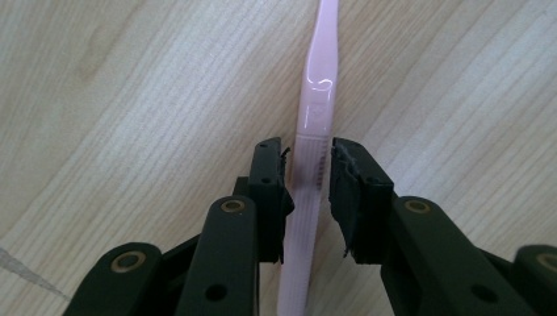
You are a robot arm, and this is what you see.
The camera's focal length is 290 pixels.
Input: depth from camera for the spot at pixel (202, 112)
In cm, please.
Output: 11 cm.
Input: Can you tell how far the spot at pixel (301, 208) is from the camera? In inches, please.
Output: Close to 4 in.
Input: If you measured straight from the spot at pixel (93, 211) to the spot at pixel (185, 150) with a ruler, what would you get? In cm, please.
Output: About 5 cm.
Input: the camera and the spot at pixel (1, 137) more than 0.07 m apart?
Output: Yes
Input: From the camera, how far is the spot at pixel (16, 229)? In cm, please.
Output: I'd say 12 cm.
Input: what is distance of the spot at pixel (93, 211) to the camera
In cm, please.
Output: Its depth is about 12 cm.
